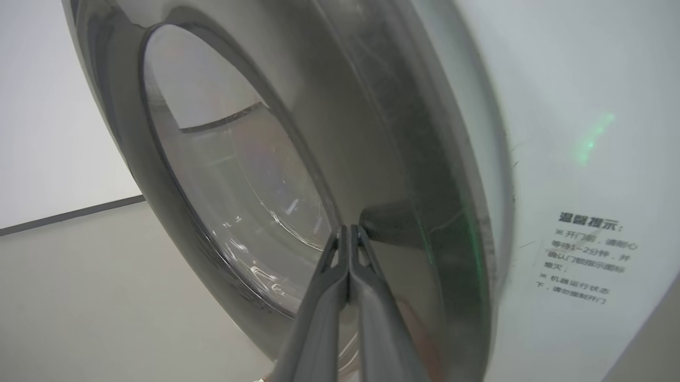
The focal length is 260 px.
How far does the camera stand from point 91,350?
62.0 centimetres

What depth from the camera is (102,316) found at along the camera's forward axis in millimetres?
685

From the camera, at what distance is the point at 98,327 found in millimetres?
663

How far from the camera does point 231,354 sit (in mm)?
581

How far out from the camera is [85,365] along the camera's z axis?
0.585 meters

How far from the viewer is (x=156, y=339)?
0.634 m

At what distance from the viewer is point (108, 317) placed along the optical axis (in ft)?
2.249

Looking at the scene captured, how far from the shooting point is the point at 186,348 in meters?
0.603
